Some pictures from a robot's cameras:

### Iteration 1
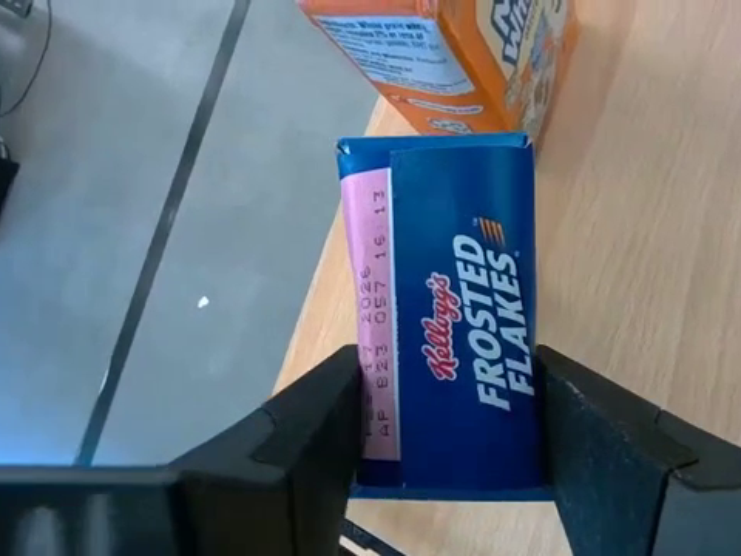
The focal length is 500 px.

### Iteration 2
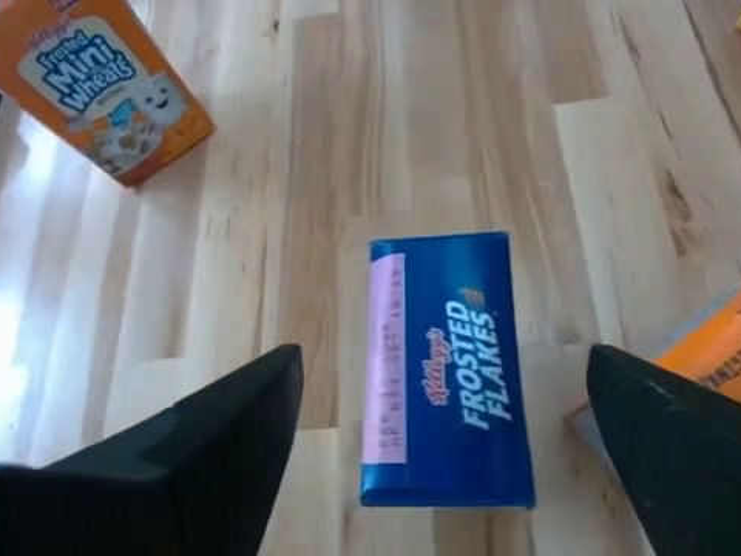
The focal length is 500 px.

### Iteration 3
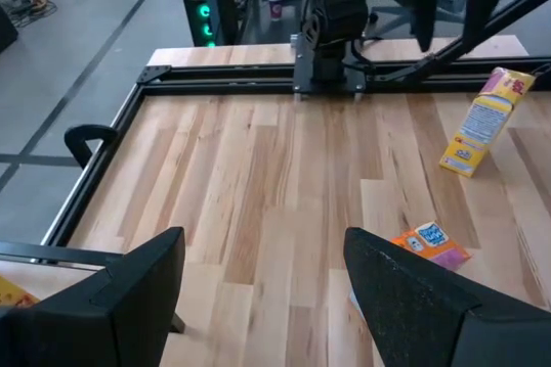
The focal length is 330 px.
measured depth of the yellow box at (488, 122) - 0.389 meters
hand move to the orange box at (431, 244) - 0.150 meters right, 0.085 meters down, 0.146 meters forward
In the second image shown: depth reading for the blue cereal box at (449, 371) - 0.124 meters
